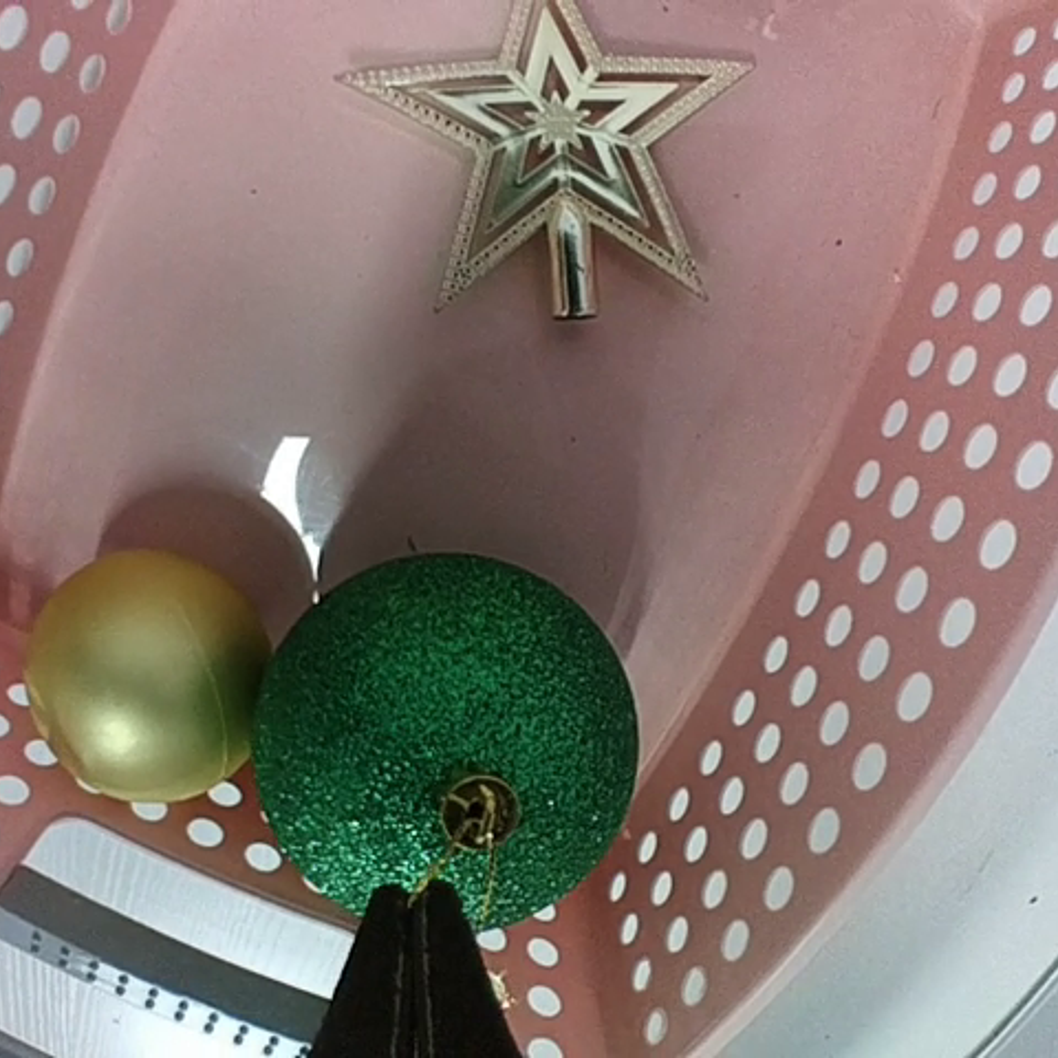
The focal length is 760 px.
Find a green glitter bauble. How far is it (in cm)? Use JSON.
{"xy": [439, 671], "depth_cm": 12.7}
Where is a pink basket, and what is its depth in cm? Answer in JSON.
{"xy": [80, 331], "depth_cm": 17.2}
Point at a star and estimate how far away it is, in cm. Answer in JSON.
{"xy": [560, 120], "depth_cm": 14.9}
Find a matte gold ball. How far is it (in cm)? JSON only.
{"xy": [150, 651], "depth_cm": 14.5}
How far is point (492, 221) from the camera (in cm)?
15.6
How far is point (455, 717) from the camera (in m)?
0.12
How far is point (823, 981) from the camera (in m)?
0.21
